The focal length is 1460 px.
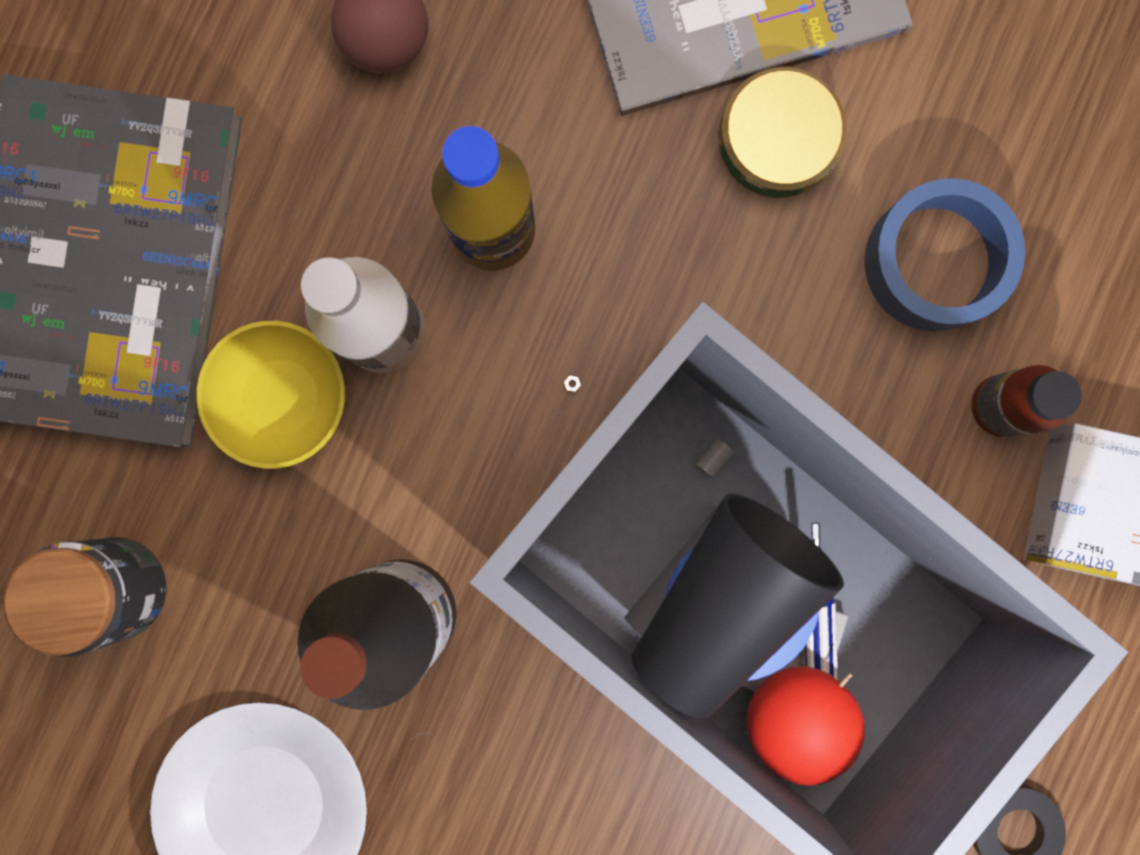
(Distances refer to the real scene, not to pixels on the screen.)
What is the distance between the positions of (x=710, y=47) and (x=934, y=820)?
1.750ft

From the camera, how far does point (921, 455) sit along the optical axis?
1018 millimetres

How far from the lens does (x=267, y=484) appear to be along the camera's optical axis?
101.7cm

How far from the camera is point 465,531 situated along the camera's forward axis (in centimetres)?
101.6

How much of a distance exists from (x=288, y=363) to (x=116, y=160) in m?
0.18

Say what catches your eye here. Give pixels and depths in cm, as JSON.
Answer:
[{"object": "bottle", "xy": [1025, 401], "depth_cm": 92.1}]

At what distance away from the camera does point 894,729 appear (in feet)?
3.29

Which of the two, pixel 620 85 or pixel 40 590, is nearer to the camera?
pixel 40 590

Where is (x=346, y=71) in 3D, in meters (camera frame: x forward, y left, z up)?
(1.029, 0.158, 0.251)

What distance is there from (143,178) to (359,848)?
48.0 cm

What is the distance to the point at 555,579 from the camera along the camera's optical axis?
3.319ft

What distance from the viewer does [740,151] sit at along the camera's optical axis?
0.99m

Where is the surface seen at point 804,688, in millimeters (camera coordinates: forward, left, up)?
(913, -147, -163)

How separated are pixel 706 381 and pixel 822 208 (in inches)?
6.26

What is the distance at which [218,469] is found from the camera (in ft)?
3.34

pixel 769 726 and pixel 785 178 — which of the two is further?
pixel 785 178

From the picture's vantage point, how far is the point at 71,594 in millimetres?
891

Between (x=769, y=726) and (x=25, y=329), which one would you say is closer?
(x=769, y=726)
